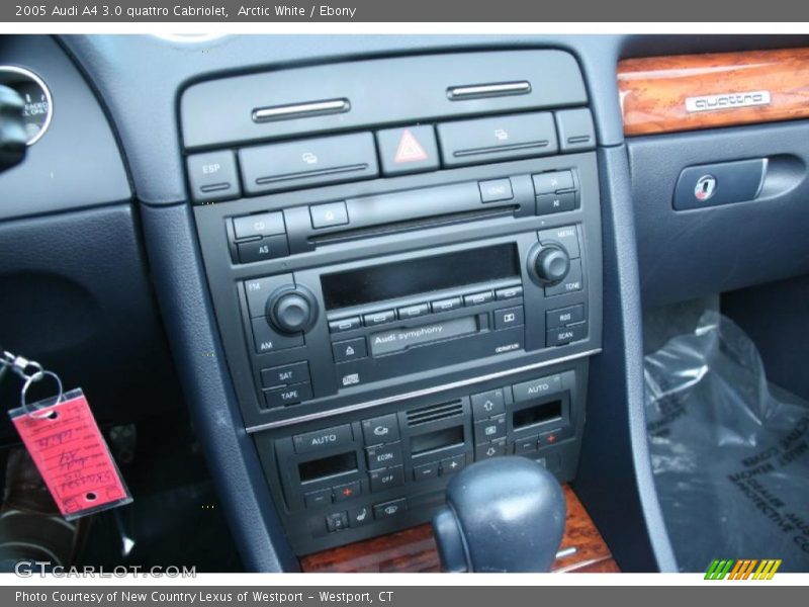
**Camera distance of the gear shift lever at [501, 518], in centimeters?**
49.8 centimeters

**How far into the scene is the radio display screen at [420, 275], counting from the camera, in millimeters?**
547 millimeters

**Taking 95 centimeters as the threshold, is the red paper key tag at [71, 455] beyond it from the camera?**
no

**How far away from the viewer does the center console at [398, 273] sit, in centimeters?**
54.2 centimeters

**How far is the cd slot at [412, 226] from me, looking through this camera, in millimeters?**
537 millimeters

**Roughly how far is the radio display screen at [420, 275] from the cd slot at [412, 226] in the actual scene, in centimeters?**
3.1 centimeters

